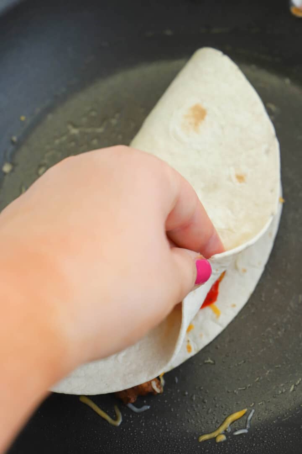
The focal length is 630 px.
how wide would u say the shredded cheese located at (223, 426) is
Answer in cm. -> 0.4 cm
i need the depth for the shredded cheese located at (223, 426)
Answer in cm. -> 32.6 cm
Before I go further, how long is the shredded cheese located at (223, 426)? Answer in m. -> 0.029 m
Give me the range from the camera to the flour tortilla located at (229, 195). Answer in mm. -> 335 mm
